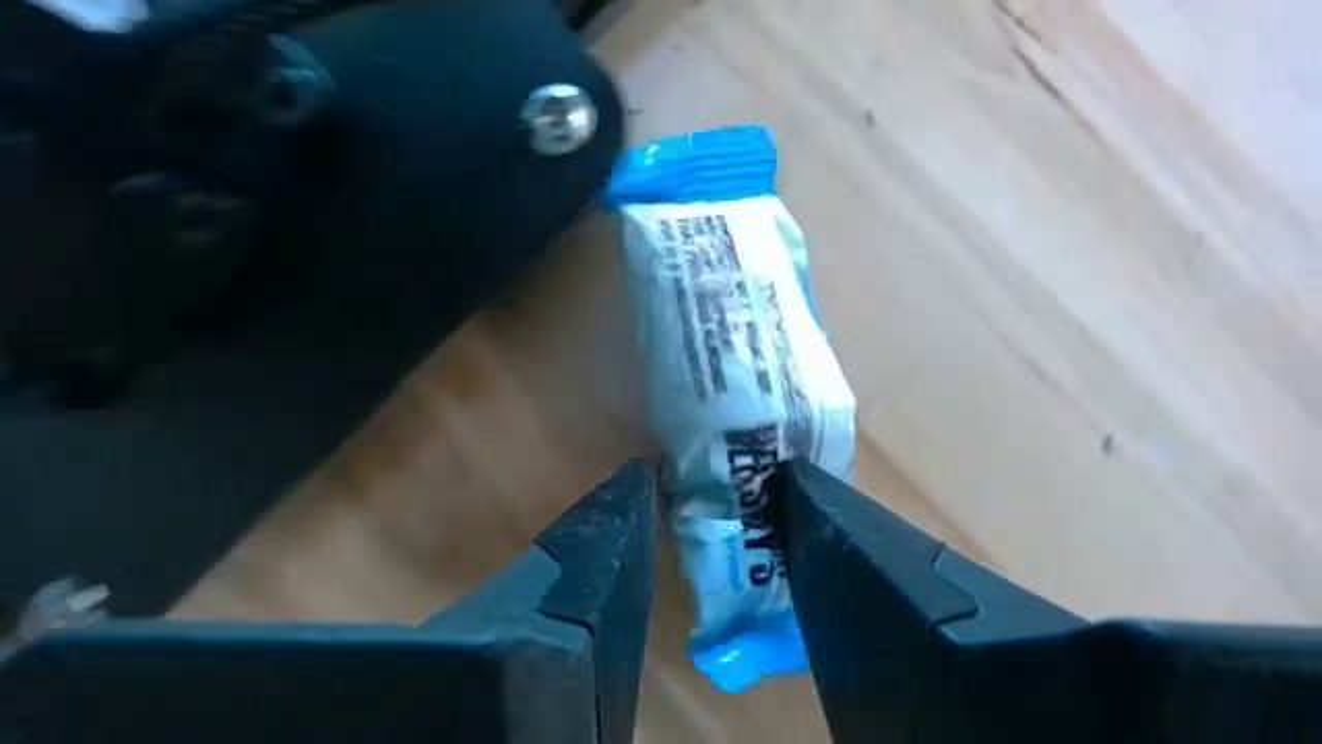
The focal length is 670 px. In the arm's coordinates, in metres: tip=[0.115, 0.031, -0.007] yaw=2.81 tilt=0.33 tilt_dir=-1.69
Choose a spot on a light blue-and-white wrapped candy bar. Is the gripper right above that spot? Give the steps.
Light blue-and-white wrapped candy bar: at (728, 393)
Spot straight below the gripper: (726, 494)
Offset right in the image ≈ 0.000 m
Offset up in the image ≈ 0.017 m
Image right, in the arm's axes = (cos(yaw), sin(yaw)) = (cos(2.81), sin(2.81)) = (-0.946, 0.326)
Image up, in the arm's axes = (-sin(yaw), cos(yaw)) = (-0.326, -0.946)
Move = offset right × image right + offset up × image up = 0.000 × (-0.946, 0.326) + 0.017 × (-0.326, -0.946) = (-0.006, -0.016) m
New position = tip + move = (0.115, 0.031) + (-0.006, -0.016) = (0.109, 0.015) m
Length of the move = √((-0.006)² + (-0.016)²) = 0.017 m
Lined up (within 0.02 m)? 0.017 < 0.02, so yes
